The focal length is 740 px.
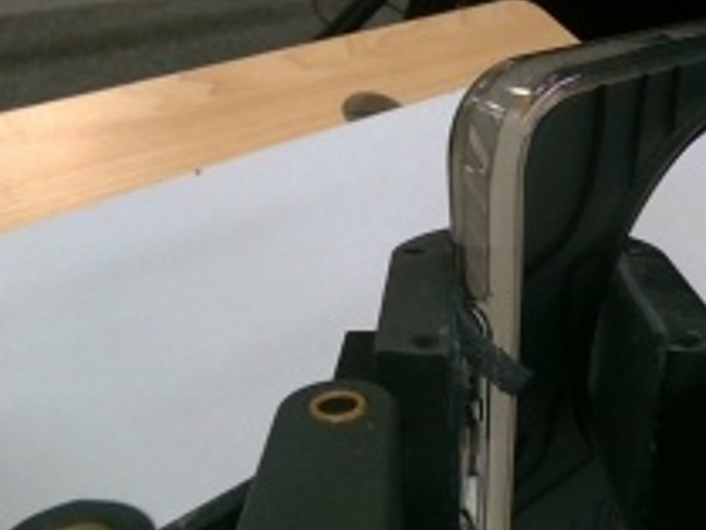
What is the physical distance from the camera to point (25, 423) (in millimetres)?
317

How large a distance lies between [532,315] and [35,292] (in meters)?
0.321

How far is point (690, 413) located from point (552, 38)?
62.9 cm

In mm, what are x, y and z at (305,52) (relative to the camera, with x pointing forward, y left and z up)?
(554, 33, 157)

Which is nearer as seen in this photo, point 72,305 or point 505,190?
point 505,190

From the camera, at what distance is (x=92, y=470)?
0.309 metres

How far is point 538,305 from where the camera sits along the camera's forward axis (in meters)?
0.082

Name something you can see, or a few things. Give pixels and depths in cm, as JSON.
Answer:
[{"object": "case", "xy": [643, 163], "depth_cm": 8.3}]

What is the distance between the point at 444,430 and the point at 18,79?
154.1 centimetres

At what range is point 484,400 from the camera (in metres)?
0.085

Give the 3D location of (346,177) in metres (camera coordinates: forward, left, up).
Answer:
(0.448, 0.002, 0.053)

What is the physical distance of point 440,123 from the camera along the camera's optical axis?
0.500 m

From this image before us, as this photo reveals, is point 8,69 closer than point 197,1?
Yes

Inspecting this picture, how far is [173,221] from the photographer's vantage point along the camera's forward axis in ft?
1.314

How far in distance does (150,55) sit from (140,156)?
120.0 centimetres

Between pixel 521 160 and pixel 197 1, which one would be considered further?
pixel 197 1

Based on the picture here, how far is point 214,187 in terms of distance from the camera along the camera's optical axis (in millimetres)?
421

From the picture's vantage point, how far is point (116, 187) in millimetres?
435
